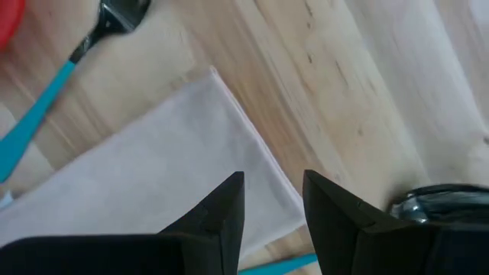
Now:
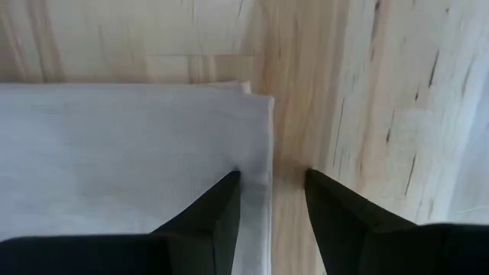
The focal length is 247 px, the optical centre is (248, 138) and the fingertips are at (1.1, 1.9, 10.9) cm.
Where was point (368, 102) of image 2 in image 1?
[285, 47]
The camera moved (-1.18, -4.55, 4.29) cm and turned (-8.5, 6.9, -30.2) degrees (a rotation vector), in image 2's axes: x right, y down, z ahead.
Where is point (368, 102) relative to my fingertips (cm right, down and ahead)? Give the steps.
Same point in image 1: (285, 47)
Lens distortion: small
Corrected for the turn = (285, 47) rotated by (8.5, -6.9, 30.2) degrees = (309, 32)
Shift in y = 32 - 102 = -70 px
Pixels from centre = 32 - 138 = -106 px
Depth = (focal length * move down - pixels from centre * move ahead) / shift = (247 * (-4.55) - (-106) * 4.29) / (-70) = (-1123.85 - (-454.74)) / (-70) = -669.11 / (-70) = 9.6 cm
Right of the camera = (x - centre x) * depth / focal length = (368 - 248) * 9.6 / 247 = 4.7 cm
Down from the camera = (y - centre y) * depth / focal length = (102 - 138) * 9.6 / 247 = -1.4 cm
Offset = (right, down, depth) - fingertips = (4.7, -1.4, 9.6) - (1.1, 1.9, 10.9) = (3.6, -3.3, -1.3) cm
Between the fingers? no
